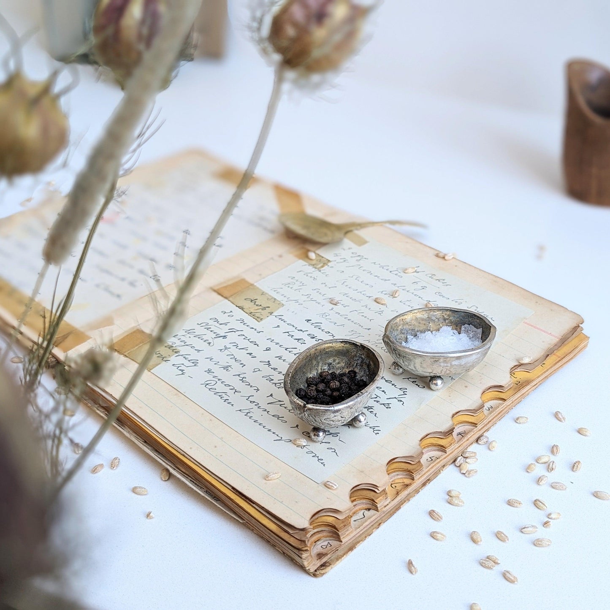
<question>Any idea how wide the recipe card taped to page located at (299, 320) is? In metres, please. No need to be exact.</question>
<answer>0.09</answer>
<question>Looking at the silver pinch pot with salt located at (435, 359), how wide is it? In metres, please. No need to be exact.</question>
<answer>0.04</answer>
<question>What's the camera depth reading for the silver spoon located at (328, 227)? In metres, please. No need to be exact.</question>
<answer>0.56</answer>
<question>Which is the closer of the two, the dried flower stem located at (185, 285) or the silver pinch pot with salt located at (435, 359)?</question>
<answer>dried flower stem</answer>
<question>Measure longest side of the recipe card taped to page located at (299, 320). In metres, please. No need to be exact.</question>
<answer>0.15</answer>
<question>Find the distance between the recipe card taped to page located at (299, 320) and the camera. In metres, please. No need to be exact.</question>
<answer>0.50</answer>
